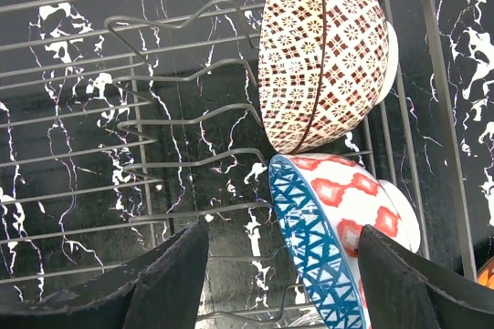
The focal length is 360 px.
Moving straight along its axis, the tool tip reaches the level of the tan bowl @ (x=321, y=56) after 7.0 centimetres.
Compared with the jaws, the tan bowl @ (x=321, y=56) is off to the right.
